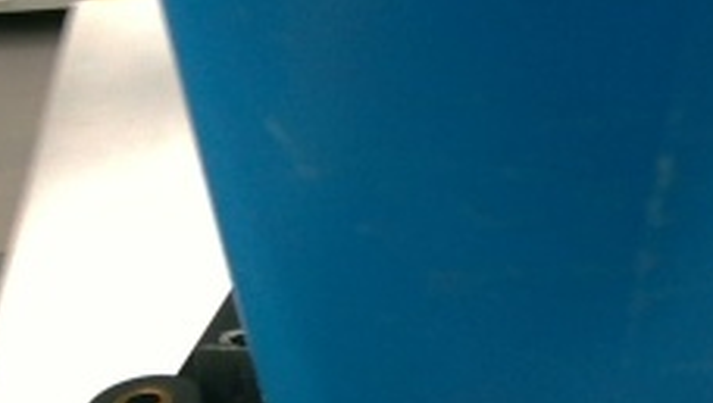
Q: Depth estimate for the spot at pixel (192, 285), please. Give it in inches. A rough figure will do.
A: Roughly 12 in.
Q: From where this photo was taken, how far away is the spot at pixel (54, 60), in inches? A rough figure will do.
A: 78 in from the camera.
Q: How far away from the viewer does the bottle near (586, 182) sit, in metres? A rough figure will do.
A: Around 0.04 m.
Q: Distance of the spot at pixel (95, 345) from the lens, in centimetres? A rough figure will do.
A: 28 cm from the camera.
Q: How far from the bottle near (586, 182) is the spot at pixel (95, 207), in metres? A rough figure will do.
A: Roughly 0.35 m.
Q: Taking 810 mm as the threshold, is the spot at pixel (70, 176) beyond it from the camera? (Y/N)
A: N
